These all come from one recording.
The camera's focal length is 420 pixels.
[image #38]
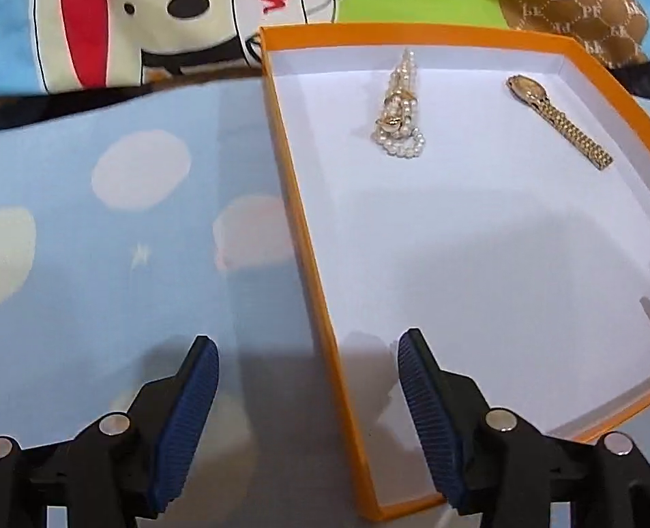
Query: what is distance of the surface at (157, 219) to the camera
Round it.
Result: About 6 inches.
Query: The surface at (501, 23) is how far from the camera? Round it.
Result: About 11 inches.
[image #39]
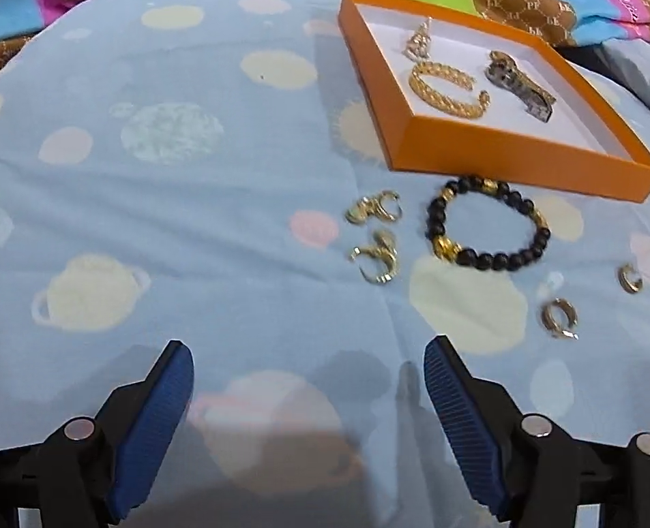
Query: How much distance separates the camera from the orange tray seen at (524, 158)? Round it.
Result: About 8 inches.
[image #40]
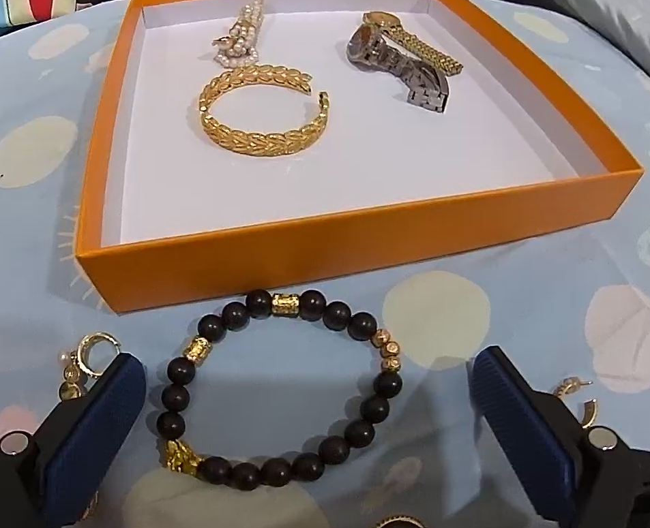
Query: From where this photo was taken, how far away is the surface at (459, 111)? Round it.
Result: About 8 inches.
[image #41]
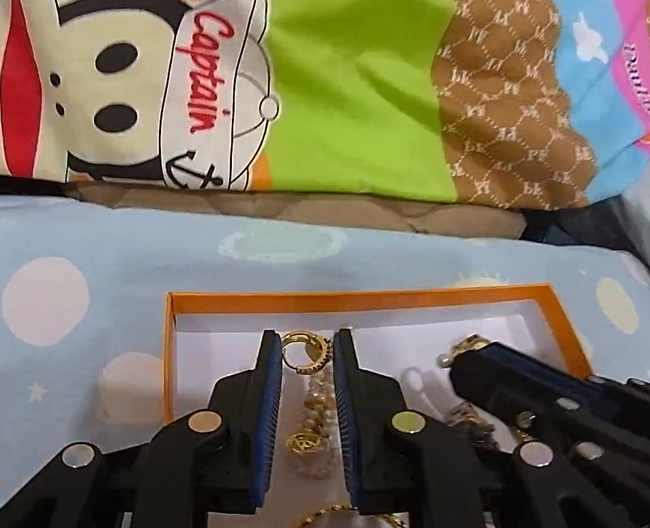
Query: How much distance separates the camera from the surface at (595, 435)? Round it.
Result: About 3 inches.
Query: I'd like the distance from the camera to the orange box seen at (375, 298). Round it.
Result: About 7 inches.
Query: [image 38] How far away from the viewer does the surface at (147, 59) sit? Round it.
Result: About 9 inches.
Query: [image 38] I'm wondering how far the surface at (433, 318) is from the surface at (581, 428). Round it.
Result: About 3 inches.
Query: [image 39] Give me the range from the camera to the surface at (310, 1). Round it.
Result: About 13 inches.
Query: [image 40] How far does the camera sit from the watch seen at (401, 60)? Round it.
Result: About 8 inches.
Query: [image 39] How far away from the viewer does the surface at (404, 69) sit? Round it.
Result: About 11 inches.
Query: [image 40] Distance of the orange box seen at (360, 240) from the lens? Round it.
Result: About 5 inches.
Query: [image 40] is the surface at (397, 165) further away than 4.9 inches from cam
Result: Yep.
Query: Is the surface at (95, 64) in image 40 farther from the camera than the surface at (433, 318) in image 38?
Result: Yep.
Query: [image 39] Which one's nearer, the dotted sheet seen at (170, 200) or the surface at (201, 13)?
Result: The dotted sheet seen at (170, 200).
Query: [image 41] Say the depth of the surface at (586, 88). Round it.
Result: About 13 inches.
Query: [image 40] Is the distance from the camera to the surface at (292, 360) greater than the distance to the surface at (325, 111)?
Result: Nope.
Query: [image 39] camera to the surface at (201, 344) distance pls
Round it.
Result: About 5 inches.
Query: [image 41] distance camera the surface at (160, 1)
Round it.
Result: About 8 inches.
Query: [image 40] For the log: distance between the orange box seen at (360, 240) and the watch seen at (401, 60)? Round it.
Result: About 5 inches.
